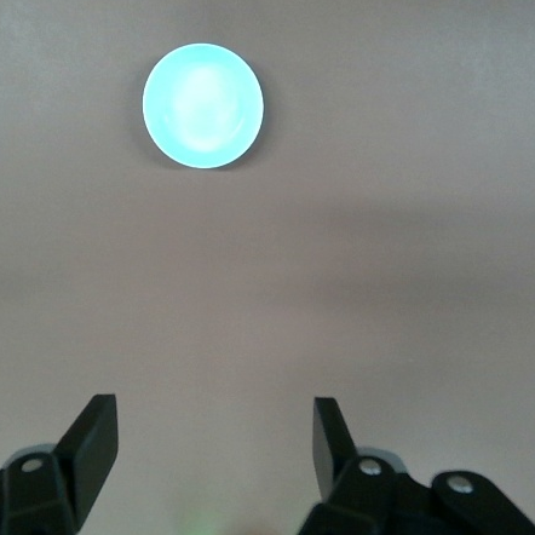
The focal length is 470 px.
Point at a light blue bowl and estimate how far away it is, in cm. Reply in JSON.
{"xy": [203, 105], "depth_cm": 50.4}
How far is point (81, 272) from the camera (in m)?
0.554
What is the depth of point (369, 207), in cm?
55.1
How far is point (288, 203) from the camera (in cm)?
54.5
